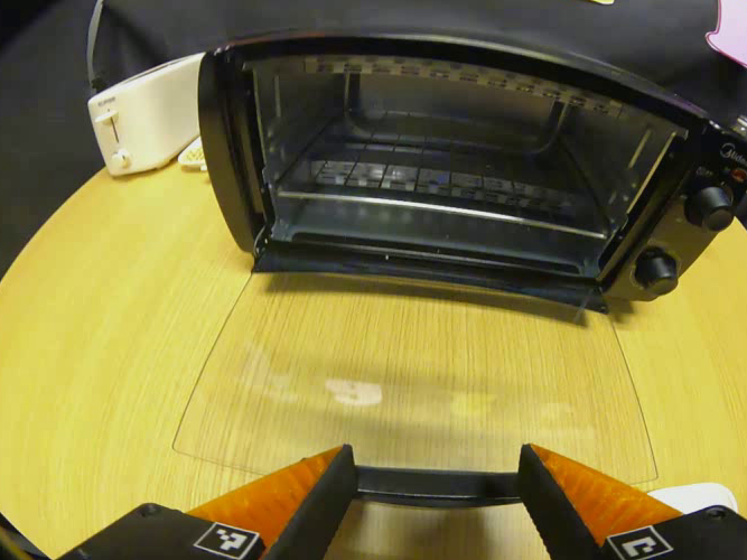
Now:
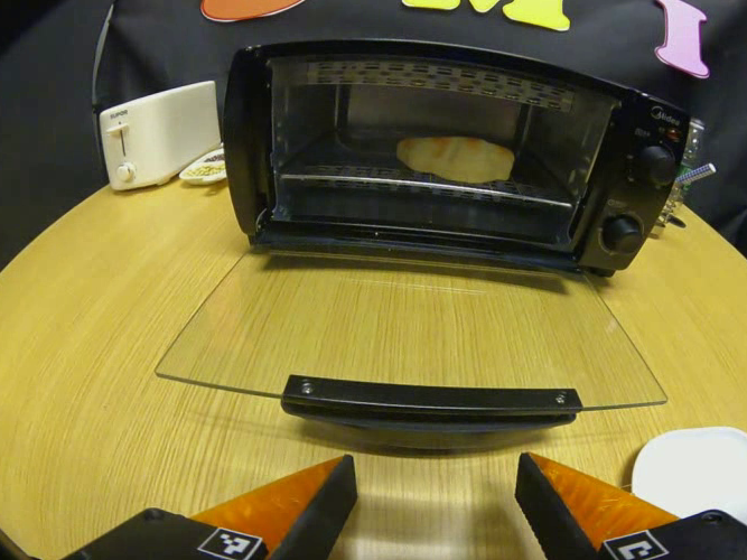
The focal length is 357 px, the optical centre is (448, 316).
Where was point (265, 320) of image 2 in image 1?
[273, 358]
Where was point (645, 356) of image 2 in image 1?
[653, 403]
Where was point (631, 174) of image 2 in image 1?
[681, 214]
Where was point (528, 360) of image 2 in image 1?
[535, 409]
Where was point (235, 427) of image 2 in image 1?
[254, 475]
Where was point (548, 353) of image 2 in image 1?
[557, 399]
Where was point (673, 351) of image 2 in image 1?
[682, 395]
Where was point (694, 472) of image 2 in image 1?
hidden
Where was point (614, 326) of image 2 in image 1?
[628, 366]
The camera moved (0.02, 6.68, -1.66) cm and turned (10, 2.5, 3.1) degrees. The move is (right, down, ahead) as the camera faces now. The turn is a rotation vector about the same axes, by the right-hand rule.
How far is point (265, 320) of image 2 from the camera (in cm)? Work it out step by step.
In image 1: (273, 358)
Lens distortion: too large to triangulate
Depth ≈ 20.6 cm
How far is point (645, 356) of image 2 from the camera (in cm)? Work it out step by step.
In image 1: (653, 403)
Lens distortion: too large to triangulate
Depth ≈ 22.5 cm
